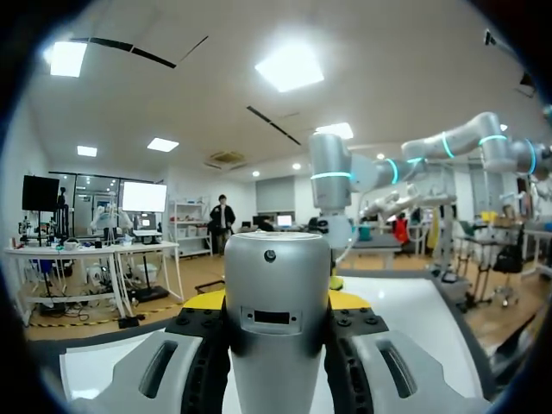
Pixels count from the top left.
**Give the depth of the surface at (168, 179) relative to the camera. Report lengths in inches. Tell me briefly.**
The surface at (168, 179) sits 169.2 in from the camera.

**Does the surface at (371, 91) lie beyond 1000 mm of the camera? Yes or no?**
yes

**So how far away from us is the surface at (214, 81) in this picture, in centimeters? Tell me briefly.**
The range from the camera to the surface at (214, 81) is 169.1 cm.

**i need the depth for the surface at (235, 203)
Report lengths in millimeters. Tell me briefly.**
The surface at (235, 203) has a depth from the camera of 6046 mm.

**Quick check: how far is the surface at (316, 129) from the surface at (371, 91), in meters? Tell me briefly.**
The real-world distance between the surface at (316, 129) and the surface at (371, 91) is approximately 1.354 m.

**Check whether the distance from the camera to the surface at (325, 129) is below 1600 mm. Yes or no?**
no

